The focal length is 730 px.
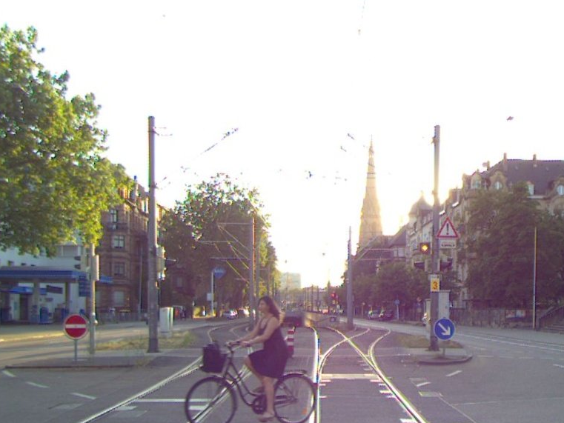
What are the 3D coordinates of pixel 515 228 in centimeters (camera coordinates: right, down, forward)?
(1958, 133, 5974)

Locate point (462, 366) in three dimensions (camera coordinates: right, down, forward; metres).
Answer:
(4.41, 3.61, 17.15)

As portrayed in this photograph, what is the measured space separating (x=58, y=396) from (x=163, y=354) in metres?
9.58

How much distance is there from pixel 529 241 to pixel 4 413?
5714 centimetres

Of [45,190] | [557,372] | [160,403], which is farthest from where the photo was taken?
[45,190]

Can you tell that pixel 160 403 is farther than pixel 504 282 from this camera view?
No

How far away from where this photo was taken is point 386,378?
14.6 meters

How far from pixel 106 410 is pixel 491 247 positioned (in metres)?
57.5

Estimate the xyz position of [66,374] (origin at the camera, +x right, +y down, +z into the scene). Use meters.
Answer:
(-4.70, 3.48, 16.36)

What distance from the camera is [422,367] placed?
16962mm

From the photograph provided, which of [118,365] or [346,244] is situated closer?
[118,365]

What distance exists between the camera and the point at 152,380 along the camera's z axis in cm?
1476

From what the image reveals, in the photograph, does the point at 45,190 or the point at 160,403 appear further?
the point at 45,190

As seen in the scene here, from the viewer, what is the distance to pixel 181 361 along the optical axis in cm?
1949

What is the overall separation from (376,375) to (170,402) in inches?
212

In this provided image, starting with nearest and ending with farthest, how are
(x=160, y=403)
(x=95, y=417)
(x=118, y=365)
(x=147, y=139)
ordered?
(x=95, y=417)
(x=160, y=403)
(x=118, y=365)
(x=147, y=139)

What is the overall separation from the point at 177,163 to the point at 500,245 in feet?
140

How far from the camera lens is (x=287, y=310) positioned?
9.38m

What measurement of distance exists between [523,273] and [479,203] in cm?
925

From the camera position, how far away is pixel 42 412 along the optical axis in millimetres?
10395

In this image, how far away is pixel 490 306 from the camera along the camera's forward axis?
62796mm

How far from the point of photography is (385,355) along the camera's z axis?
806 inches

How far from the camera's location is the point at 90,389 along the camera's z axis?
43.7 feet
